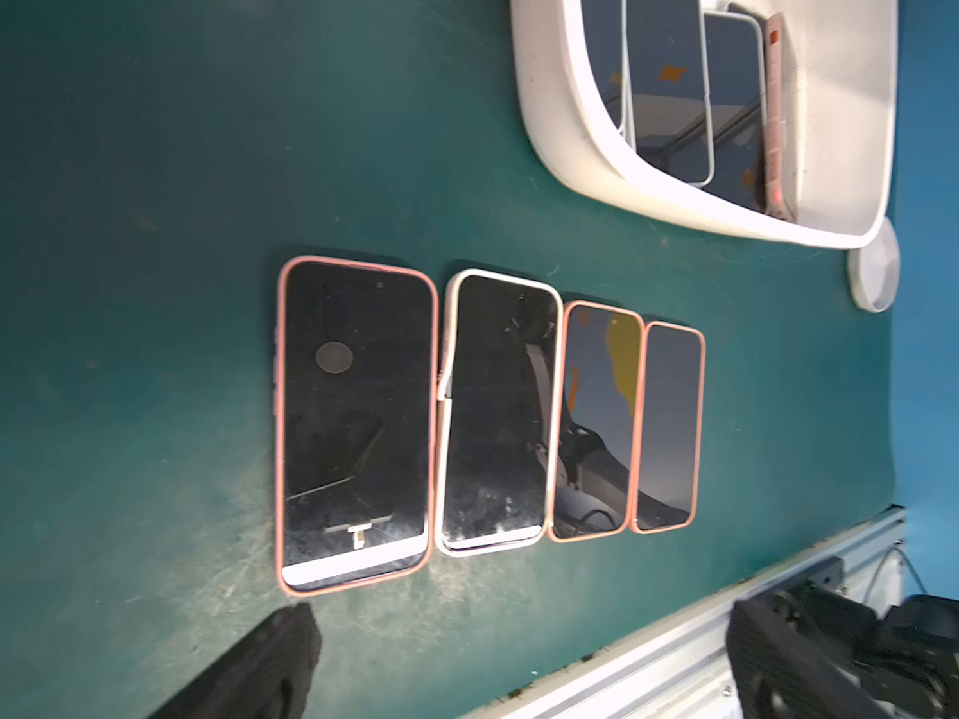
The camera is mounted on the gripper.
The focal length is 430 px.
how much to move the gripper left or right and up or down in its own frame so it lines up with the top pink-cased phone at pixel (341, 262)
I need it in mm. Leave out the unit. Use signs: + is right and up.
(-88, 33)
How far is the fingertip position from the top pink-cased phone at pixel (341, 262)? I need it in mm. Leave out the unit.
171
